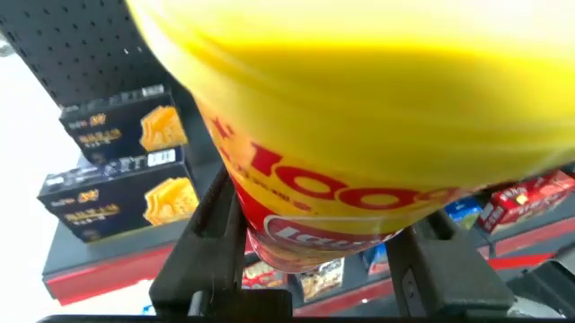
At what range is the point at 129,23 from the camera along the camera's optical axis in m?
0.44

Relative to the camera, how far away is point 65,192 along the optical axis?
12.26 inches

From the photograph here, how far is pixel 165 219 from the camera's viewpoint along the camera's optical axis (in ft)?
1.27

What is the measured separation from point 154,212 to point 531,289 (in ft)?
1.81

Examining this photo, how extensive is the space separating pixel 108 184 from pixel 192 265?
304mm

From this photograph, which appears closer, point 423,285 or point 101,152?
point 423,285

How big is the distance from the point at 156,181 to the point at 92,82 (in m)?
0.27

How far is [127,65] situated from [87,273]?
32.3 centimetres

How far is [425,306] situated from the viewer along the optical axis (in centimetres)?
6.9

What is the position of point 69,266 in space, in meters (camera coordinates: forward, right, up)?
(0.355, -0.266, -0.126)

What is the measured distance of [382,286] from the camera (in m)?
0.73

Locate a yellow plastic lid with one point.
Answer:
(341,135)

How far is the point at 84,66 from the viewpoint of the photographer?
0.46m

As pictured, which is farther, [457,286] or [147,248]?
[147,248]

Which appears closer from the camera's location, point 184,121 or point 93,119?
point 93,119

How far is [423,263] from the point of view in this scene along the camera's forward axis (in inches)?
2.80

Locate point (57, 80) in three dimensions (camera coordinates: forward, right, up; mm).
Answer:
(462, -365, 134)

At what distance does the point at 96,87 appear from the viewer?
48.6cm
